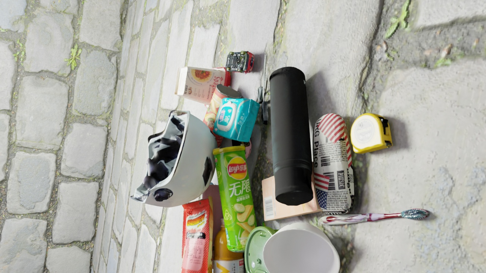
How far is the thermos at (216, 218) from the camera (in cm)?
86.7
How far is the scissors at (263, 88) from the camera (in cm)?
70.7
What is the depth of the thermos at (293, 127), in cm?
61.0
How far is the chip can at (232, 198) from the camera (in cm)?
73.8
